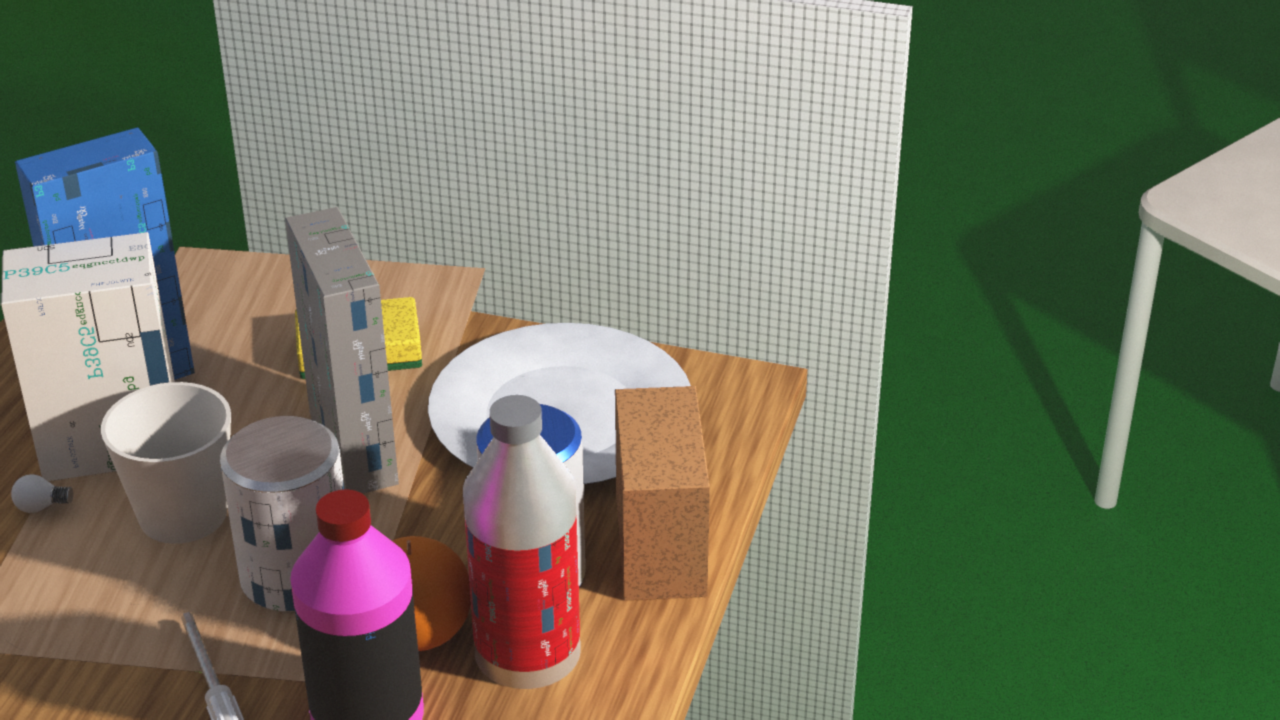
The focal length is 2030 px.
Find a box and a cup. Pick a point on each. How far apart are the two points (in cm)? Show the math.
Box: pixel (661, 493), depth ≈ 127.2 cm
Cup: pixel (177, 483), depth ≈ 132.9 cm
Difference in the image plane ≈ 31.6 cm
Depth difference = 132.9 - 127.2 = 5.7 cm
Distance = sqrt(difference in the image plane^2 + depth difference^2) = sqrt(31.6^2 + 5.7^2) = 32.1 cm
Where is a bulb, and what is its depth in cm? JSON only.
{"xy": [38, 494], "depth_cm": 138.2}
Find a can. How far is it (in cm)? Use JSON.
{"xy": [276, 500], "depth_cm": 125.5}
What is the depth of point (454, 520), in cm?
138.9
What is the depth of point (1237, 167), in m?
2.436
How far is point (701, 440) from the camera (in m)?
1.307
